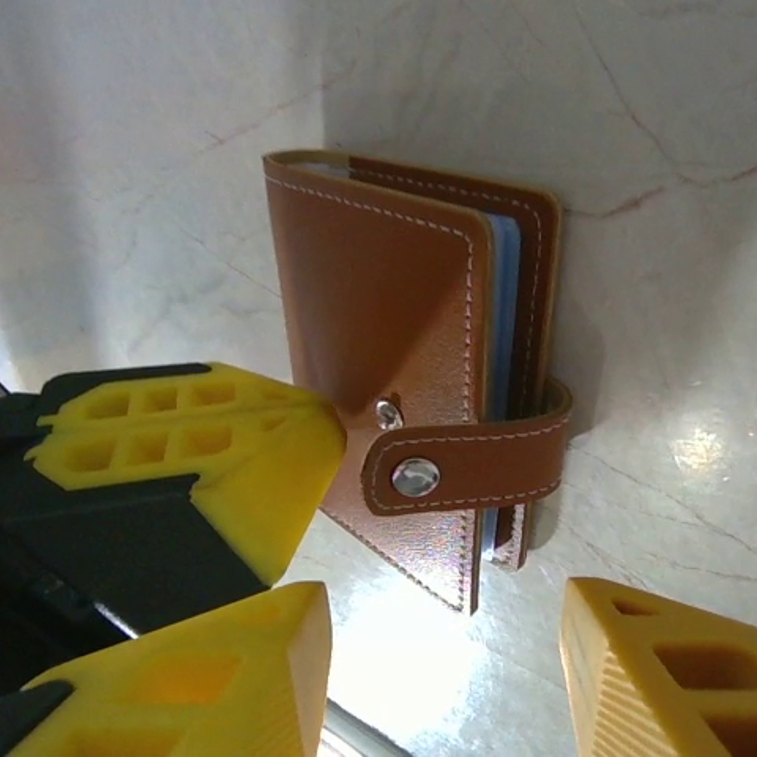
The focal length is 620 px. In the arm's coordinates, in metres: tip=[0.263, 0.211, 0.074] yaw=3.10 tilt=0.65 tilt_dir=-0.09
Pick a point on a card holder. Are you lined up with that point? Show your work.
Card holder: at (384, 245)
Spot straight below the gripper: (613, 441)
Error right in the picture: about -0.042 m
Error up in the picture: about 0.043 m
Picture right, in the arm's axes = (cos(yaw), sin(yaw)) = (cos(3.10), sin(3.10)) = (-0.999, 0.042)
Picture up, in the arm's axes = (-sin(yaw), cos(yaw)) = (-0.042, -0.999)
Move = error right * picture right + error up * picture up = -0.042 * (-0.999, 0.042) + 0.043 * (-0.042, -0.999) = (0.040, -0.045) m
Target = tip + move = (0.263, 0.211) + (0.040, -0.045) = (0.303, 0.166) m
Length of the move = sqrt(0.040^2 + (-0.045)^2) = 0.060 m
Lined up (within 0.02 m)? 0.060 >= 0.02, so no
